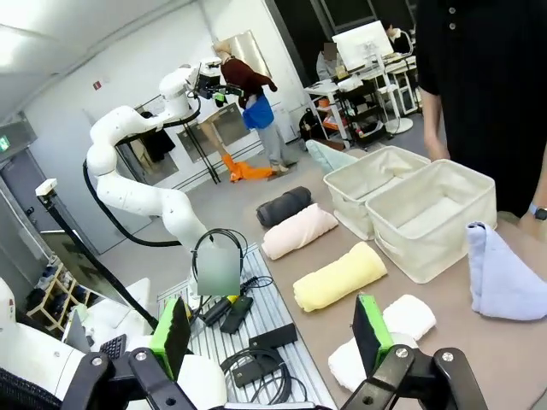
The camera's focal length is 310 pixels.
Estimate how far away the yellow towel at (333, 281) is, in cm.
72.7
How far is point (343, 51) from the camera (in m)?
2.99
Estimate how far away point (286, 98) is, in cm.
444.9
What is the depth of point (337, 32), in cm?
439.0
